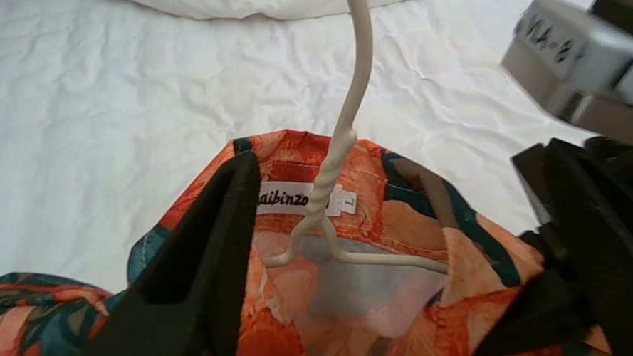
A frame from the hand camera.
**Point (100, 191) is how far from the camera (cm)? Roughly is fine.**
62 cm

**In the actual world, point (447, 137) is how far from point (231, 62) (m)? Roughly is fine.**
0.38 m

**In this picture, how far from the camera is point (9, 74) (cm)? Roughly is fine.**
81 cm

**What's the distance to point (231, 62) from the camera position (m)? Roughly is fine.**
0.78 m

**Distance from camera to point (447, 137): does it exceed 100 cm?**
nope

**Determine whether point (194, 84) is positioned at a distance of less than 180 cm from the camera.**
yep

